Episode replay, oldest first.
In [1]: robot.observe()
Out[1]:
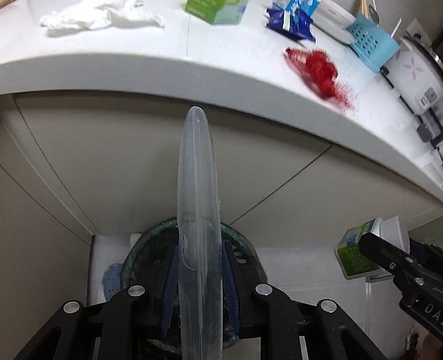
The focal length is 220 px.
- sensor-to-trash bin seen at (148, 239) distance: 37.2 centimeters
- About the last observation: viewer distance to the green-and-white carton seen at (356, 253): 14.7 centimeters
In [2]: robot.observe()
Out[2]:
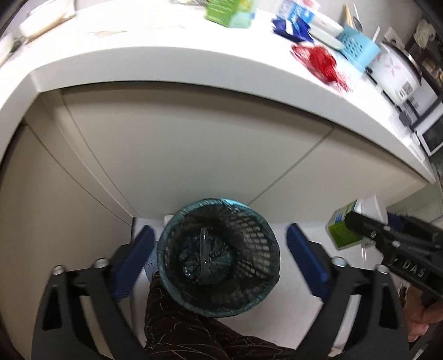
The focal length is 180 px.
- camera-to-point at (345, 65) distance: 27.8 centimeters
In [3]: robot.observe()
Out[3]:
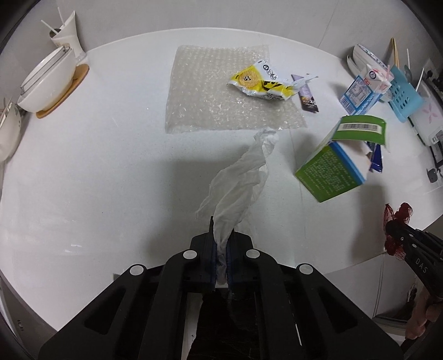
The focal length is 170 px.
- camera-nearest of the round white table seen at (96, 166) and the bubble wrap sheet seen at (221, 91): the round white table
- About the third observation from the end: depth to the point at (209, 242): 11.6 centimeters
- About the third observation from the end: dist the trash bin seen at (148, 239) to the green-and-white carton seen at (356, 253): 34.0 centimeters
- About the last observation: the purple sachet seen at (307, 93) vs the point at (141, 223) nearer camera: the point at (141, 223)
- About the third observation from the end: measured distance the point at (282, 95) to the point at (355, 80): 22.5 centimeters
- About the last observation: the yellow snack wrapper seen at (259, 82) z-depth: 20.8 centimeters
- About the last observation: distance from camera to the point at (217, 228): 9.7 centimeters
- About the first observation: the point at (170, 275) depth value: 8.4 centimeters
